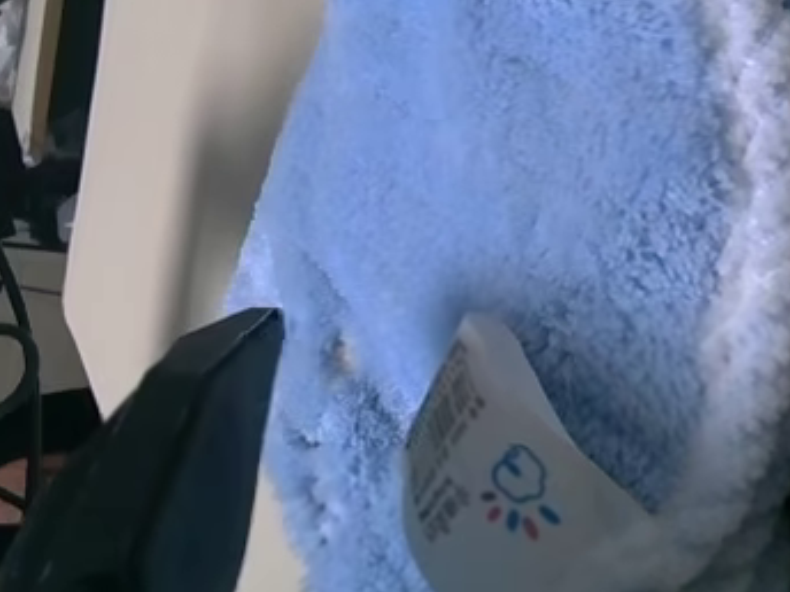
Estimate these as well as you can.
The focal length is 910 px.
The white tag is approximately 3 cm in width.
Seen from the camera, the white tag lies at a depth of 10 cm.
